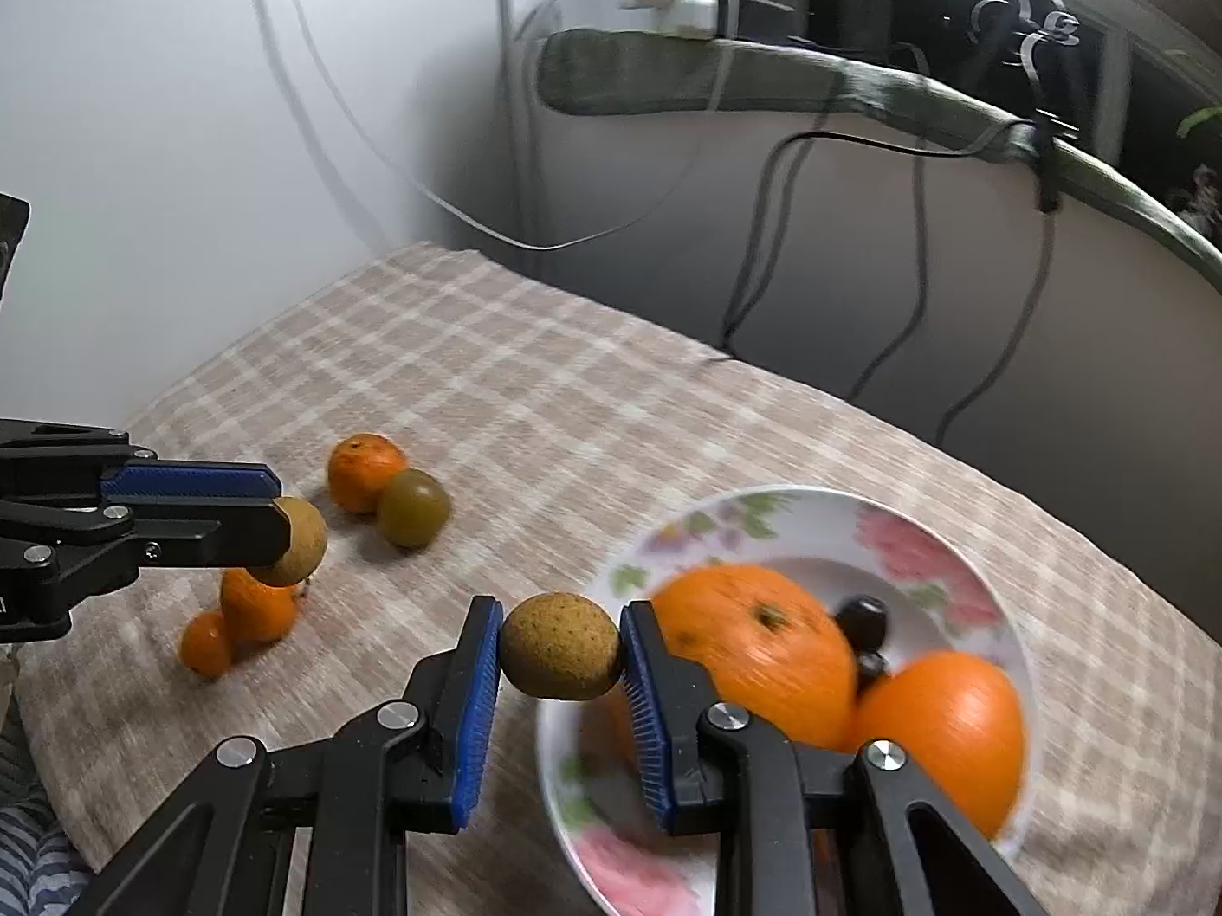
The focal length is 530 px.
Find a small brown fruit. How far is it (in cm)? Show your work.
Pixel: (558, 646)
Edges: (560, 592), (560, 699)
Apparent size = 699 − 592 = 107 px
Actual size ≈ 2.3 cm
Distance from the camera = focal length × actual size ÷ apparent size = 530 × 2.3 ÷ 107 = 11.4 cm
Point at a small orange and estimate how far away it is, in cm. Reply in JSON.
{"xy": [365, 462], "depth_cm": 22.9}
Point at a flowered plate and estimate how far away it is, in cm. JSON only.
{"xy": [842, 545], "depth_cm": 18.7}
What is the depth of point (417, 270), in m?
0.420
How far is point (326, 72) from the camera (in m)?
0.310
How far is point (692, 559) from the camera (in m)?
0.188
